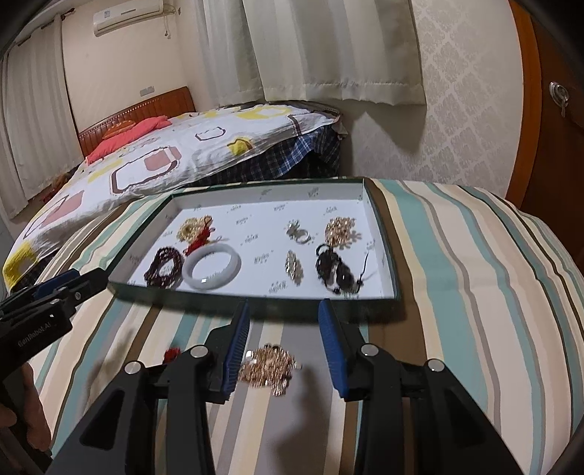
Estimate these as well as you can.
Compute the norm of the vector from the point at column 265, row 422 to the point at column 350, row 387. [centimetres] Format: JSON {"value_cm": 10.8}
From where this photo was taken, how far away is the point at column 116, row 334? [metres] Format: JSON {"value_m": 0.183}
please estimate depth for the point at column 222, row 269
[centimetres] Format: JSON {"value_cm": 25.0}
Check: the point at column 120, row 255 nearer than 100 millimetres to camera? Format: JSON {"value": false}
